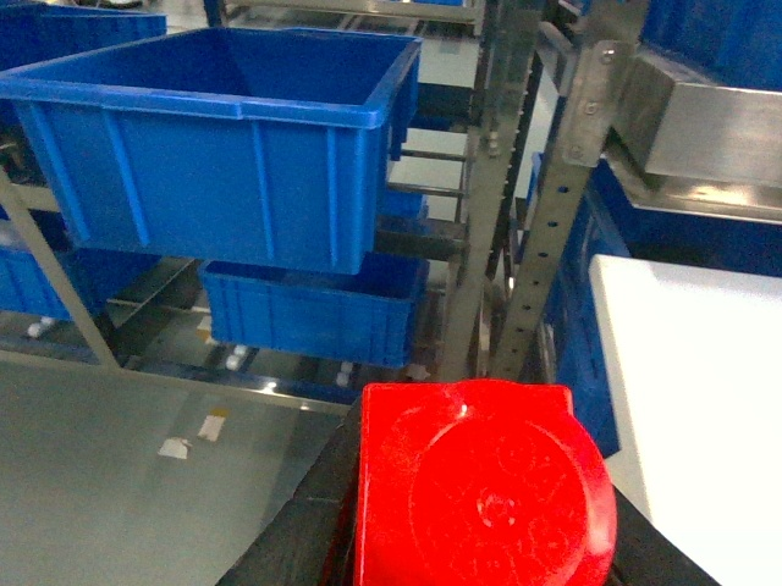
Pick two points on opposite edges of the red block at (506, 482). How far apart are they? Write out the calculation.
Real size ≈ 3.3 cm
Edge pixels: (359, 482), (610, 482)
Apparent size = 610 − 359 = 251 px
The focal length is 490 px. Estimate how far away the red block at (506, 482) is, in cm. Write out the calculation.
Distance from the camera = focal length × real size / apparent size = 490 × 3.3 / 251 = 6.4 cm
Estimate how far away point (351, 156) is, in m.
0.435
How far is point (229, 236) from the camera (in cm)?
49.7
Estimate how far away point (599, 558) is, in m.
0.060
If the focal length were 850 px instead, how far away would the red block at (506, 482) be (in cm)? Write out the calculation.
Distance from the camera = focal length × real size / apparent size = 850 × 3.3 / 251 = 11.2 cm
